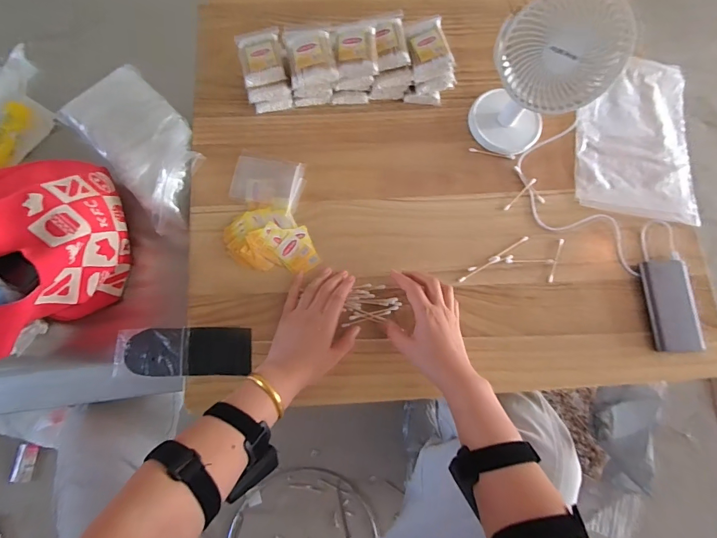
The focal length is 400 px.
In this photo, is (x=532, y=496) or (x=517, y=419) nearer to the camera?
(x=532, y=496)

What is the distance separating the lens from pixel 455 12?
715mm

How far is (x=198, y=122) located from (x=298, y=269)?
27.8 cm

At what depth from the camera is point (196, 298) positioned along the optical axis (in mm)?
548

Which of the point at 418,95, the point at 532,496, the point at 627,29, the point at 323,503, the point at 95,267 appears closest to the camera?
the point at 532,496

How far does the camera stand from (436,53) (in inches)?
22.75

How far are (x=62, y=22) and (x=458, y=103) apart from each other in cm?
75.6

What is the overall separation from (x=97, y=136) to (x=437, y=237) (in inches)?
20.90

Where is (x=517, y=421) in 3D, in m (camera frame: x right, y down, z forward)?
(0.213, 0.204, 0.549)

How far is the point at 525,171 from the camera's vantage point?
25.25 inches

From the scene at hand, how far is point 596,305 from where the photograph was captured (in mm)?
602

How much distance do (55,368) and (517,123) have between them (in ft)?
2.777

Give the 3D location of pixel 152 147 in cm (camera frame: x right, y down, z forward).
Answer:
(-30.6, -18.1, 57.0)

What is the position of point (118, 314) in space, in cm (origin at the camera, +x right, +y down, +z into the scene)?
(-40.7, 7.6, 65.4)

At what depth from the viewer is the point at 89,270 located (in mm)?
527

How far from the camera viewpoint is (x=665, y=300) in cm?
60.6

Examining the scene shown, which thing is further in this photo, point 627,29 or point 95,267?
point 95,267

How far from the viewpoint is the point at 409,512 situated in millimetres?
562

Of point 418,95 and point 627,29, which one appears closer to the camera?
point 627,29

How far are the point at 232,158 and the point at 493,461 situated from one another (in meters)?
0.526

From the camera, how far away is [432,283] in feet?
1.741

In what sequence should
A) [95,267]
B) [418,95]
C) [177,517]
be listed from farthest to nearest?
[418,95] → [95,267] → [177,517]

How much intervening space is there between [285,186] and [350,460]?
0.767 metres
